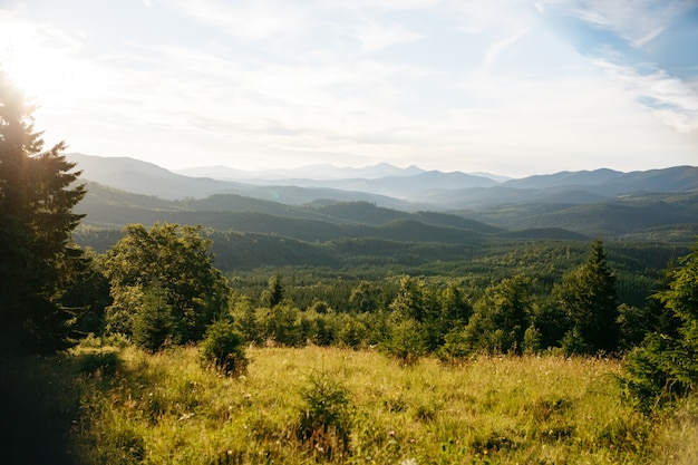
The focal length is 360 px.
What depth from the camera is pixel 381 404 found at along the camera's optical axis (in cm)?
659

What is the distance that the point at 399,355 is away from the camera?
10844 mm

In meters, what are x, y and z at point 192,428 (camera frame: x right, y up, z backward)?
(-2.33, -2.92, -5.41)

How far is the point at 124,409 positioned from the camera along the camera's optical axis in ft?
20.1

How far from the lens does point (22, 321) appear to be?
40.1ft

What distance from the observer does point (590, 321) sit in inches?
1501

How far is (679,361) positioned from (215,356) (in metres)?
9.30

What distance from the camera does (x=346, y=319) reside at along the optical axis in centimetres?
7081

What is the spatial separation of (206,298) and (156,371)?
78.0ft

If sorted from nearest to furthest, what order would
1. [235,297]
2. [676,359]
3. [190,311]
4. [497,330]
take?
1. [676,359]
2. [190,311]
3. [497,330]
4. [235,297]

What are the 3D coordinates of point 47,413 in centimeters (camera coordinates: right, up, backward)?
(-511, -306, -618)

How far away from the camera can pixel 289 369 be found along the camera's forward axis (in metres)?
9.27

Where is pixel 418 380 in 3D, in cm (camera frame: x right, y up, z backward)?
(154, -328, -805)

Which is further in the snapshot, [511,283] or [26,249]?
[511,283]

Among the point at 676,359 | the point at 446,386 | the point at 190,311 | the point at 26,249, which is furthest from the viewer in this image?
the point at 190,311

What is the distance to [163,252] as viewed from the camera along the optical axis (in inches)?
1128

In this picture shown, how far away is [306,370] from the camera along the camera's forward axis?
8.68 metres

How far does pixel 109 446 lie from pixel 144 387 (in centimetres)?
258

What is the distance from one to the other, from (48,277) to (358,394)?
487 inches

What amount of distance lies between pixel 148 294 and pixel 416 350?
13.9 m

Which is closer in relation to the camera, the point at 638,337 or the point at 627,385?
the point at 627,385

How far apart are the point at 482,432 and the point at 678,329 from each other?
12.7 ft

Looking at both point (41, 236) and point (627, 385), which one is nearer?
point (627, 385)
